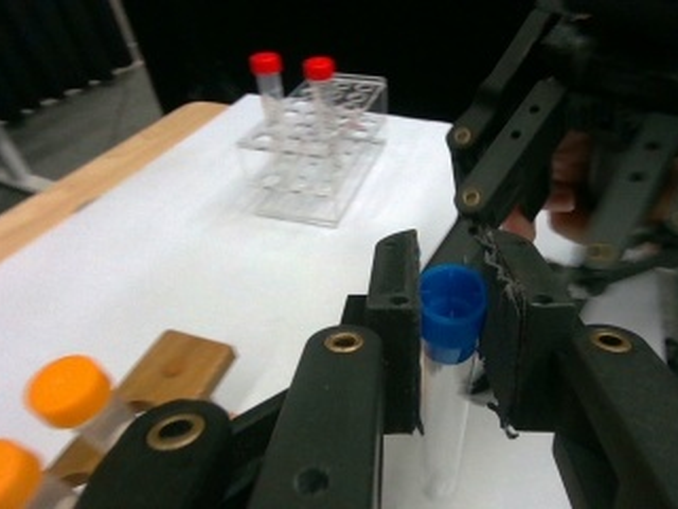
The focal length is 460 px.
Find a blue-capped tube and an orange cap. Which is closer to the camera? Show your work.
Blue-capped tube: pixel (452, 283), depth ≈ 9.2 cm
Orange cap: pixel (68, 391), depth ≈ 14.2 cm
Comparison: 9.2 < 14.2
Answer: blue-capped tube
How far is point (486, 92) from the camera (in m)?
0.150
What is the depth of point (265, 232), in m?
0.399
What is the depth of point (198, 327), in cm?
32.1
